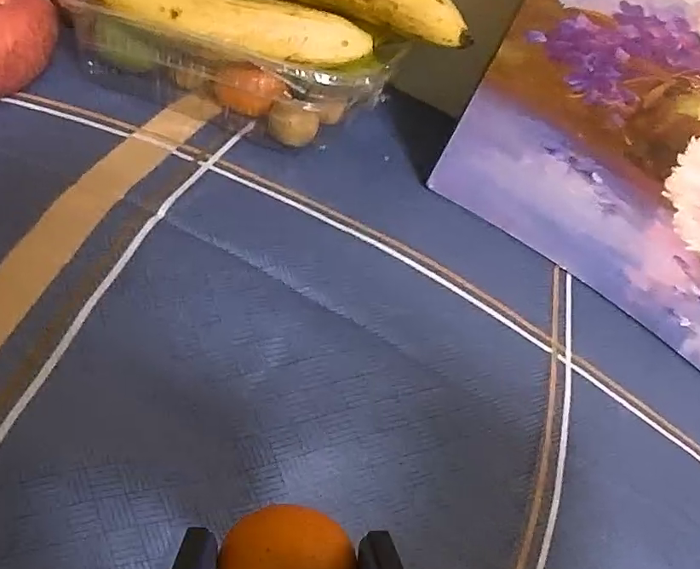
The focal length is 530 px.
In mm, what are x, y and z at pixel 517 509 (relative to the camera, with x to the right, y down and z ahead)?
(69, 85, 185)

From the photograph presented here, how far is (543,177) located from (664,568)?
0.207 meters

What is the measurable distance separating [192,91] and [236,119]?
1.30 inches

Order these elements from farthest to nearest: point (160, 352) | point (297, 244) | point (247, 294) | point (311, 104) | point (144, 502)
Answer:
1. point (311, 104)
2. point (297, 244)
3. point (247, 294)
4. point (160, 352)
5. point (144, 502)

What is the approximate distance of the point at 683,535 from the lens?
0.687ft

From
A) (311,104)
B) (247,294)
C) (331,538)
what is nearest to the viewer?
(331,538)

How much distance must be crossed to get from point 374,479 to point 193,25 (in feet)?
0.718

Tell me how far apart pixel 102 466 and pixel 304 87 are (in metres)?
0.200

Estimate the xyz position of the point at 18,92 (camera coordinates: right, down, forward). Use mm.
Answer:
(-179, -121, 241)

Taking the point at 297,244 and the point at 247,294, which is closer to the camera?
the point at 247,294

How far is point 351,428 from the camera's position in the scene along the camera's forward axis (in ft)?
0.596

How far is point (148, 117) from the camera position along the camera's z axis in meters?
0.253

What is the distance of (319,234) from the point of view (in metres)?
0.234

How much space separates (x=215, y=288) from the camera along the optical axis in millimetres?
198

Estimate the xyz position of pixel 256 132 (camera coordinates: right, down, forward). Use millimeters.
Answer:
(-47, -82, 267)

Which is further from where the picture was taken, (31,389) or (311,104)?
(311,104)

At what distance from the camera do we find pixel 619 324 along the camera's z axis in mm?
283

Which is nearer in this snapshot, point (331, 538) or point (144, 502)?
point (331, 538)

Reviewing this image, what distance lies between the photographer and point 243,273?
0.207 m

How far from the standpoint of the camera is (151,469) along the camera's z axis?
0.486 feet

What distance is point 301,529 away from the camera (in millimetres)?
104

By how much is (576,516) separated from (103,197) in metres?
0.245

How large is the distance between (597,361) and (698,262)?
3.77 inches
